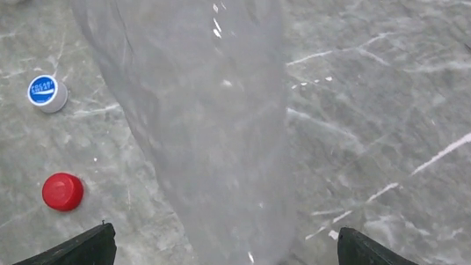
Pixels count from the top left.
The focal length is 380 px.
> What gripper opening do I need for the red cap at (61, 192)? No need to be exact.
Looks like 0.03 meters.
> The blue-and-white cap at (47, 92) to the red cap at (61, 192), how far? No need to be exact.
It's about 0.09 meters.
